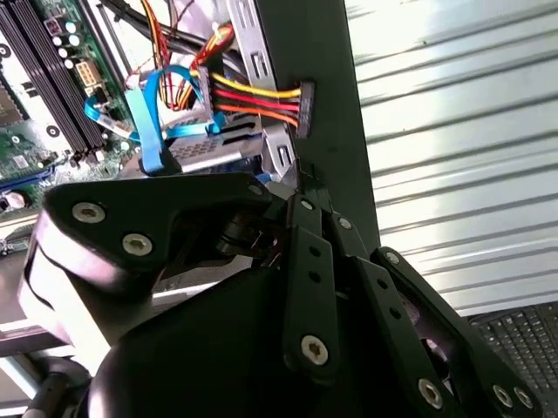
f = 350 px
Question: Compute the depth of the spot at pixel (x=33, y=360) in camera coordinates. Measure in cm.
Answer: ~53.9 cm

Question: how far away is the spot at pixel (x=185, y=99) from the camera in this shot
Measure in cm.
Answer: ~27.0 cm

Question: Pick the nearer of the spot at pixel (x=300, y=231) and the spot at pixel (x=85, y=284).
Answer: The spot at pixel (x=85, y=284)

Question: Quick check: how far is the spot at pixel (x=398, y=114) from the spot at pixel (x=198, y=216)? Measure in cm.
Answer: ~29.8 cm

Question: Depth reading at the spot at pixel (x=398, y=114)? Measure in cm.
Answer: ~34.1 cm

Question: Along the viewing direction, how far away is the spot at pixel (x=198, y=216)? Measure in cm.
Answer: ~9.7 cm

